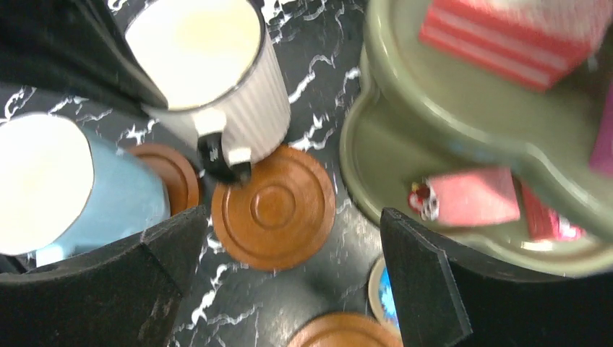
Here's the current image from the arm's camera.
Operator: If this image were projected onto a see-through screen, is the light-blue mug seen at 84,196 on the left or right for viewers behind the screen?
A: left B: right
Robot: B: right
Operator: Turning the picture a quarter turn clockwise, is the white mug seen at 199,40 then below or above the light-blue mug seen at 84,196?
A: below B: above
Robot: A: below
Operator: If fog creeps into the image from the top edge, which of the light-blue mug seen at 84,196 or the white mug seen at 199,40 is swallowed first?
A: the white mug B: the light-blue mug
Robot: A: the white mug
